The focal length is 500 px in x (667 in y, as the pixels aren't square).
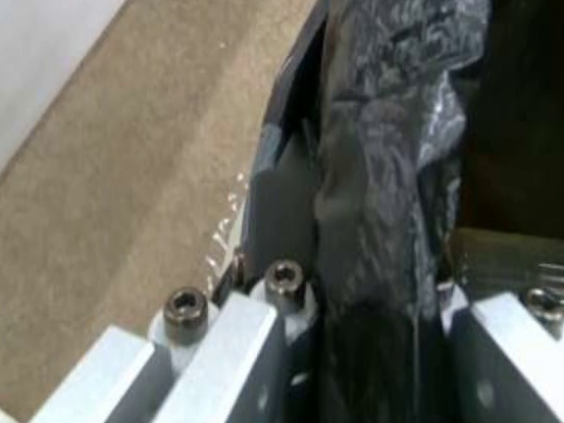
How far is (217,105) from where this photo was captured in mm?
575

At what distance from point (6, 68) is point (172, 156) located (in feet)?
0.562

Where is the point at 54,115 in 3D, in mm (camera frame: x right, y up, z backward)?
(-245, 78, -533)

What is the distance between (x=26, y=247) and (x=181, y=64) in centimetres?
22.7

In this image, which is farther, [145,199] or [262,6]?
[262,6]

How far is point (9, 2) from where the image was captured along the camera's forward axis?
417 millimetres

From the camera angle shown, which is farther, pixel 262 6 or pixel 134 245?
pixel 262 6

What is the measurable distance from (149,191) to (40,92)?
0.135 meters

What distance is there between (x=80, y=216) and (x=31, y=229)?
46 millimetres

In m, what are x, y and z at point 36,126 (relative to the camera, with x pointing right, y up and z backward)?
(-0.261, 0.068, -0.524)

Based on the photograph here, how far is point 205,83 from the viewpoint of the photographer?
583 mm

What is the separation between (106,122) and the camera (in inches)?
21.34

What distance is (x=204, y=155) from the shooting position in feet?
1.801

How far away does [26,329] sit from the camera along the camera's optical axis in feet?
1.493

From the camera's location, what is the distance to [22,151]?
20.16 inches

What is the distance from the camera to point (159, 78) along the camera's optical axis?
57.5cm

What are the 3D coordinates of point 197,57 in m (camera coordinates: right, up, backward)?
(-0.102, 0.140, -0.594)

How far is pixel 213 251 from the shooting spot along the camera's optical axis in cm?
51.2

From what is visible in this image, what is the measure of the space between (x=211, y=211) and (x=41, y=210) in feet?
0.552

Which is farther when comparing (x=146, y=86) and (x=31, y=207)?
(x=146, y=86)

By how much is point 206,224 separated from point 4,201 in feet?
0.654
